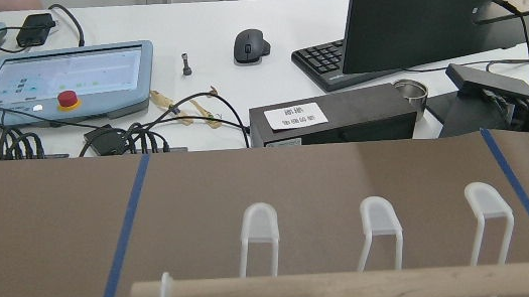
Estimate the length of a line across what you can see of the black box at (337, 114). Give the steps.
Actual size ≈ 23.4 cm
Endpoints: (250, 120), (415, 110)
Size in the image = √((415 − 250)² + (120 − 110)²) = 165 px
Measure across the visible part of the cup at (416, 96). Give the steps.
Actual size ≈ 5.5 cm
Endpoints: (405, 79), (424, 109)
Size in the image = √((424 − 405)² + (109 − 79)²) = 36 px
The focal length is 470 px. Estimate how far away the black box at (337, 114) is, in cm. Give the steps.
Distance = focal length × actual size ÷ size in the image = 470 × 23.4 ÷ 165 = 66.7 cm
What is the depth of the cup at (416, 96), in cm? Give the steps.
Distance = focal length × actual size ÷ size in the image = 470 × 5.5 ÷ 36 = 71.8 cm
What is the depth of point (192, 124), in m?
0.760
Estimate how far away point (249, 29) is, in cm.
95.2
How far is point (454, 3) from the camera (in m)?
0.592
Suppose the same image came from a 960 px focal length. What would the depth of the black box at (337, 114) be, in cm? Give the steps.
Distance = focal length × actual size ÷ size in the image = 960 × 23.4 ÷ 165 = 136.1 cm
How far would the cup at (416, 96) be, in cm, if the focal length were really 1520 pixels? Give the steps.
Distance = focal length × actual size ÷ size in the image = 1520 × 5.5 ÷ 36 = 232.2 cm
